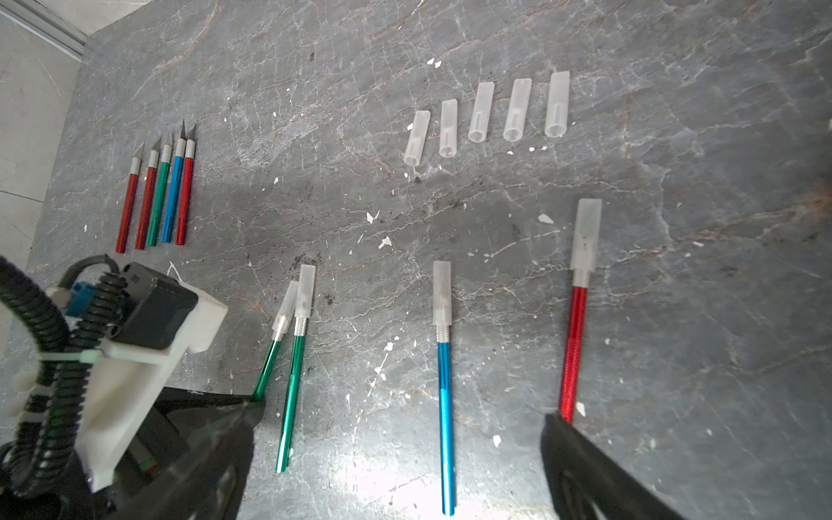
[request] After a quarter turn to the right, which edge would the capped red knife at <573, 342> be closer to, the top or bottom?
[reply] Bottom
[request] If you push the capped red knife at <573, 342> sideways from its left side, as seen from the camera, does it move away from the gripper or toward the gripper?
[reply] Away from the gripper
